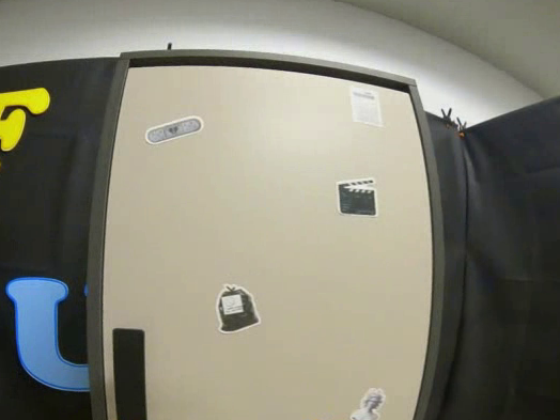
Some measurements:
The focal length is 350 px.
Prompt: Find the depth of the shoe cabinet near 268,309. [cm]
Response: 31.3 centimeters

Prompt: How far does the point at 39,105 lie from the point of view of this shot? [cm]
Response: 76.4 centimeters

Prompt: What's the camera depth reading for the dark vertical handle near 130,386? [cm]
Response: 26.8 centimeters

